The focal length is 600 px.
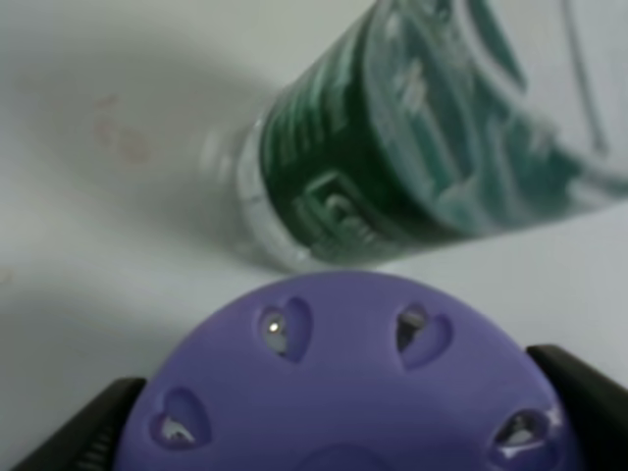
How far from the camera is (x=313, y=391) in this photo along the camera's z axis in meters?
0.086

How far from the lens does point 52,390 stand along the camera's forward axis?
0.149 metres

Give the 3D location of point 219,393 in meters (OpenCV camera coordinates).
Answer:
(-0.014, 0.024, 0.086)

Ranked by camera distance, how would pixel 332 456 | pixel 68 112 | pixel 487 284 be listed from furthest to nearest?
pixel 487 284 > pixel 68 112 > pixel 332 456

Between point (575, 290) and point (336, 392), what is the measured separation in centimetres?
19.3

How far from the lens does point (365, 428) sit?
3.30 inches

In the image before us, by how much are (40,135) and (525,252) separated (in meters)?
0.177

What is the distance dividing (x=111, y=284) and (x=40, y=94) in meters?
0.053

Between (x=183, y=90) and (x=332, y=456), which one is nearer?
(x=332, y=456)

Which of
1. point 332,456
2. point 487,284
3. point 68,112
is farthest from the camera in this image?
point 487,284

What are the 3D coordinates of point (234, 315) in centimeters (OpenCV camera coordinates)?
(-1.2, 1.3, 9.3)

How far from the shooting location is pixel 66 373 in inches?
5.95

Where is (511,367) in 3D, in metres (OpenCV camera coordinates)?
(0.029, 0.020, 0.089)

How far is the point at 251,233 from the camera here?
18.0cm

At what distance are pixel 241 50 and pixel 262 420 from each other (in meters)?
0.136

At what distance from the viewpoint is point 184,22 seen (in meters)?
0.181

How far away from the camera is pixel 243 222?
0.591 ft

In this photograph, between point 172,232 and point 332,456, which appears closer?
point 332,456

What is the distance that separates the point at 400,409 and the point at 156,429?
0.035 metres

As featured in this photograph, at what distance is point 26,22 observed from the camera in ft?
0.519

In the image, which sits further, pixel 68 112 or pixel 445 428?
pixel 68 112

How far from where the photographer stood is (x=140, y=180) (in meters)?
0.168
